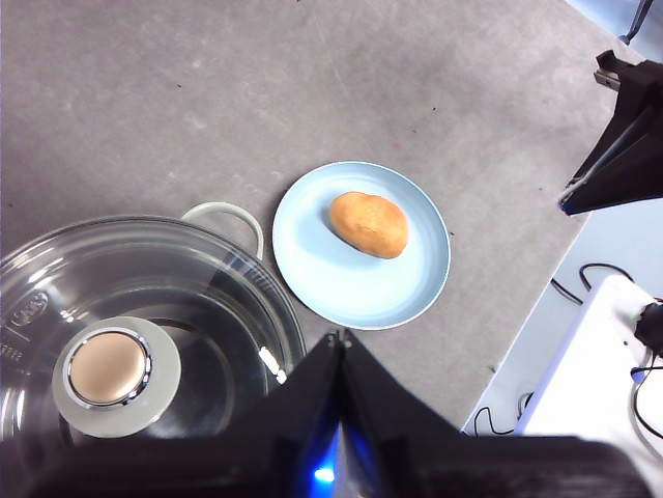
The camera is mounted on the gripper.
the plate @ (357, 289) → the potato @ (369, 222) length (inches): 3.1
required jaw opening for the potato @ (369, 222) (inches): 2.4
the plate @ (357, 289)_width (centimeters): 20.1
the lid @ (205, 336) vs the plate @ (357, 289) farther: plate
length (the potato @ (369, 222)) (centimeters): 8.7
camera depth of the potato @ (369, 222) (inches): 18.9
